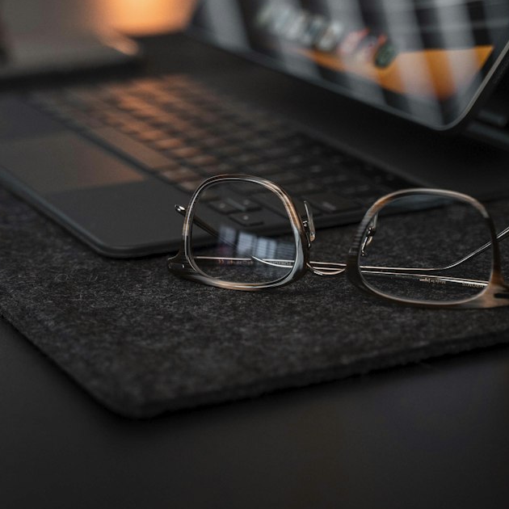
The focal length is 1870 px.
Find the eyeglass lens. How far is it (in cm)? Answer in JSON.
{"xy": [429, 250], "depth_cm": 78.3}
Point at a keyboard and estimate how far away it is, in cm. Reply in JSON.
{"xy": [216, 141], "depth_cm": 94.2}
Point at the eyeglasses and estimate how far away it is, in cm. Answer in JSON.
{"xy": [377, 254], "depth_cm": 78.0}
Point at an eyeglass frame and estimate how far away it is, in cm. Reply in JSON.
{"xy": [356, 250], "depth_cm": 73.0}
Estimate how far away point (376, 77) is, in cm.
94.9
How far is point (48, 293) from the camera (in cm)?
74.4
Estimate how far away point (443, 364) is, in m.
0.693
